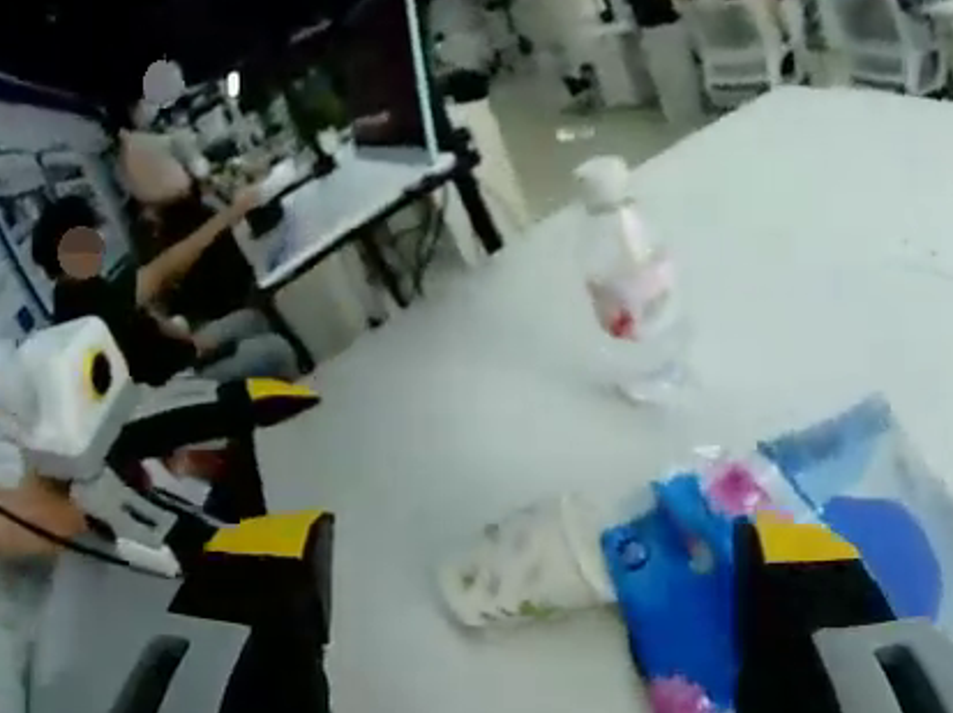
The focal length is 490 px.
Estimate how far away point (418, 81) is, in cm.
49.3
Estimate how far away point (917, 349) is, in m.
0.279
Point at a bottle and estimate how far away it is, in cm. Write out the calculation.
Position in the image: (628, 266)
Endpoints: (589, 292), (672, 266)
Size in the image = √((672 - 589)² + (292 - 266)²) = 87 px
Physical size ≈ 5.6 cm
Distance = focal length · physical size / size in the image = 490 · 5.6 / 87 = 31.5 cm
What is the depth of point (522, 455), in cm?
34.5
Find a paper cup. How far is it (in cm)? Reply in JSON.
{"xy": [531, 566], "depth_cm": 20.4}
